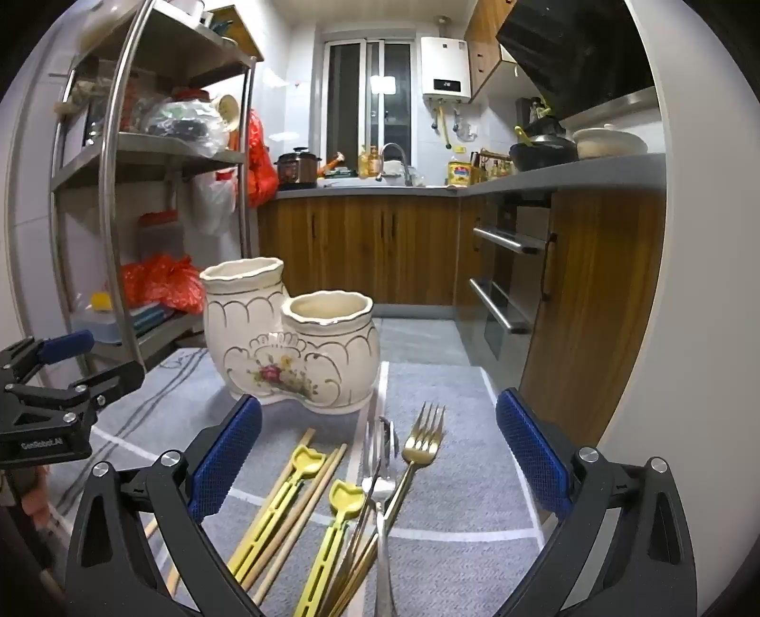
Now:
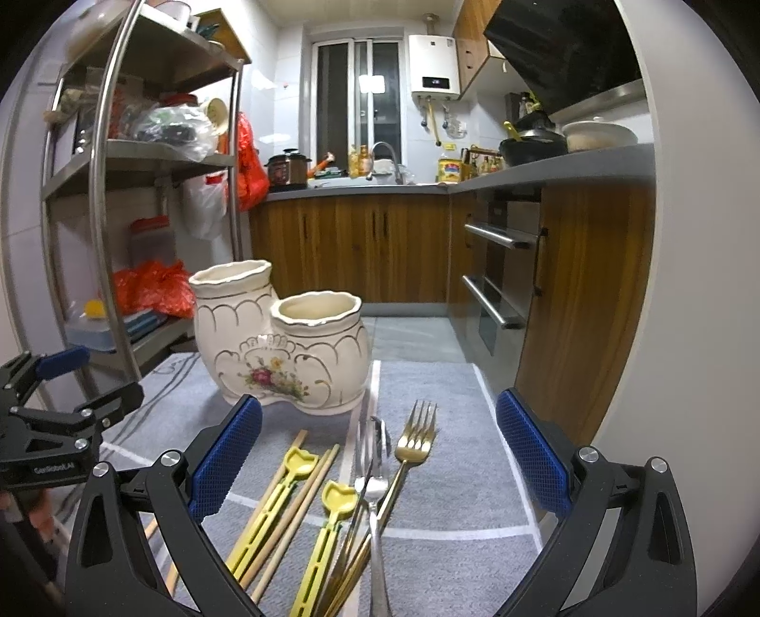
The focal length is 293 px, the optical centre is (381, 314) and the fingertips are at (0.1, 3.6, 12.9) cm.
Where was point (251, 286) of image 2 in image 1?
[264, 283]
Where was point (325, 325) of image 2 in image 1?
[337, 324]
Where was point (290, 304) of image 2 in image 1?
[302, 303]
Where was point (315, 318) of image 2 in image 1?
[327, 317]
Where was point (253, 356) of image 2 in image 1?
[263, 353]
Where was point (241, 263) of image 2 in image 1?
[252, 260]
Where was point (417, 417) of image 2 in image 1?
[425, 418]
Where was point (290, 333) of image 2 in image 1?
[302, 332]
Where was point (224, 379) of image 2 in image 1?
[232, 375]
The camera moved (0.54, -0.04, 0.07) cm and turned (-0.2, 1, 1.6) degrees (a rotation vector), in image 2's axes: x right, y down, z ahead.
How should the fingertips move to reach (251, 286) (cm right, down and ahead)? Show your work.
In image 1: (264, 283)
Lens distortion: small
With the camera's turn undone = (264, 283) rotated by (0.2, -1, -1.6) degrees = (257, 285)
Parallax in x = 257 - 251 = 6 px, too small to triangulate
Depth ≈ 23.2 cm
Right of the camera ≈ -11.0 cm
Down from the camera ≈ -2.4 cm
Offset = (right, down, depth) - fingertips = (-11.0, -2.4, 23.2) - (0.1, 3.6, 12.9) = (-11.1, -6.0, 10.3) cm
Is that point where the fingertips would close? no
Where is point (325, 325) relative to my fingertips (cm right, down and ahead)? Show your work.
In image 1: (337, 324)
Lens distortion: small
With the camera's turn undone = (337, 324) rotated by (0.2, -1, -1.6) degrees = (332, 324)
Parallax in x = 332 - 325 = 7 px, too small to triangulate
Depth ≈ 22.4 cm
Right of the camera = (x - centre x) · depth / focal length = (325 - 381) · 22.4 / 293 = -4.3 cm
Down from the camera = (y - centre y) · depth / focal length = (325 - 314) · 22.4 / 293 = 0.8 cm
Offset = (right, down, depth) - fingertips = (-4.3, 0.8, 22.4) - (0.1, 3.6, 12.9) = (-4.4, -2.8, 9.5) cm
Is that point where the fingertips would close? no
